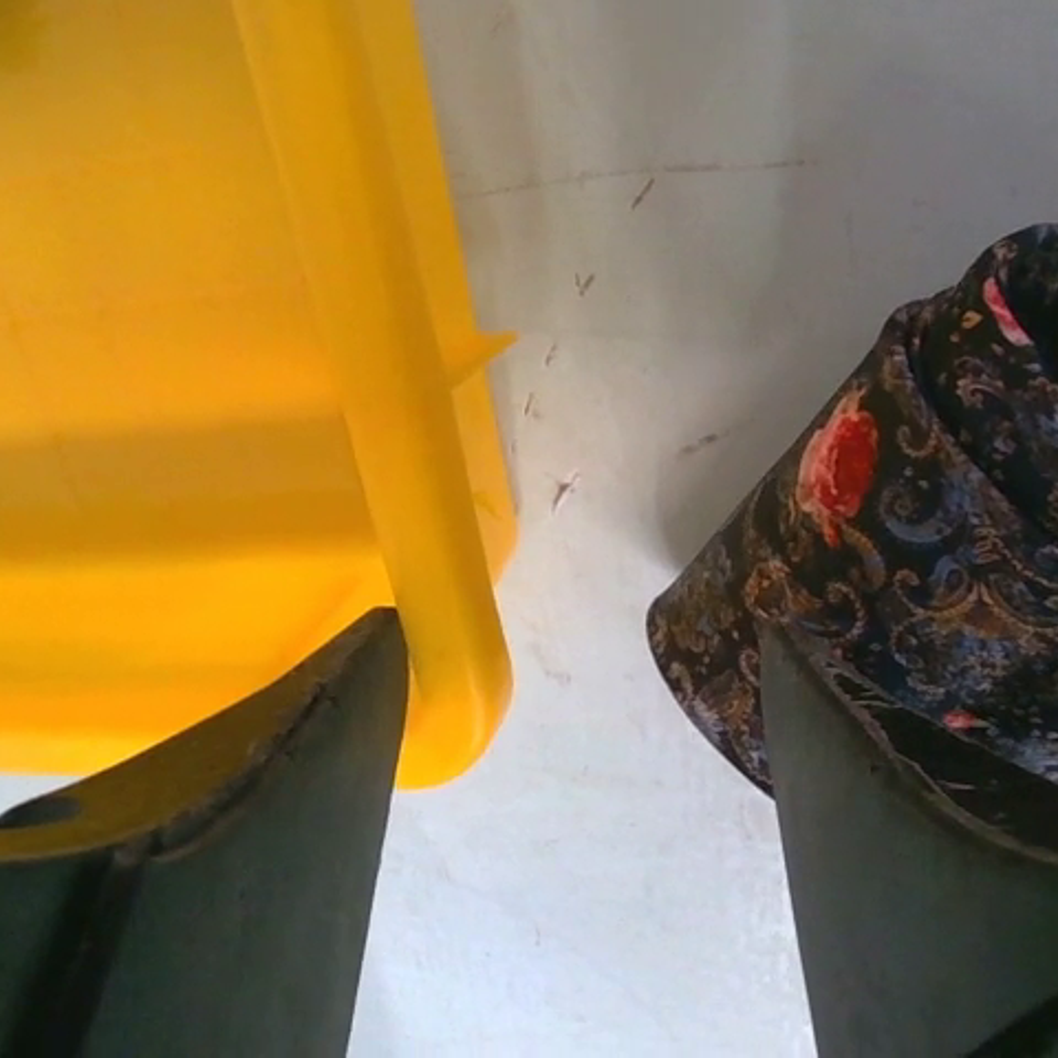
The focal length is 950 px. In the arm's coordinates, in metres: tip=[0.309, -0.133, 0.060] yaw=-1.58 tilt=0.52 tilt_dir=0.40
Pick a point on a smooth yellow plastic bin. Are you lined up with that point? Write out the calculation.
Smooth yellow plastic bin: at (73, 408)
Where the gripper would land: (639, 522)
Offset right in the picture ≈ -0.132 m
Offset up in the picture ≈ 0.016 m
Picture right, in the arm's axes = (cos(yaw), sin(yaw)) = (cos(-1.58), sin(-1.58)) = (-0.009, -1.000)
Picture up, in the arm's axes = (-sin(yaw), cos(yaw)) = (1.000, -0.009)
Move = offset right × picture right + offset up × picture up = -0.132 × (-0.009, -1.000) + 0.016 × (1.000, -0.009) = (0.017, 0.132) m
New position = tip + move = (0.309, -0.133) + (0.017, 0.132) = (0.326, -0.001) m
Length of the move = √(0.017² + 0.132²) = 0.133 m
Lined up (within 0.02 m)? 0.133 ≥ 0.02, so no
